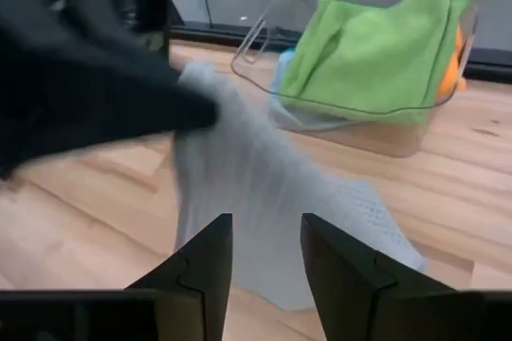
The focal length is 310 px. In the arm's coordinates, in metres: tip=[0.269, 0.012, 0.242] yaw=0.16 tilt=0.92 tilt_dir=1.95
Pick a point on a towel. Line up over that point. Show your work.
Towel: at (374, 51)
Where the gripper would land: (321, 309)
Gap right in the image ≈ 0.099 m
Gap up in the image ≈ 0.265 m
Image right, in the arm's axes = (cos(yaw), sin(yaw)) = (cos(0.16), sin(0.16)) = (0.987, 0.159)
Image up, in the arm's axes = (-sin(yaw), cos(yaw)) = (-0.159, 0.987)
Move = gap right * image right + gap up * image up = 0.099 * (0.987, 0.159) + 0.265 * (-0.159, 0.987) = (0.056, 0.277) m
Target = tip + move = (0.269, 0.012) + (0.056, 0.277) = (0.325, 0.289) m
Distance to move = sqrt(0.056^2 + 0.277^2) = 0.283 m
Already lined up (within 0.02 m)? 0.283 >= 0.02, so no
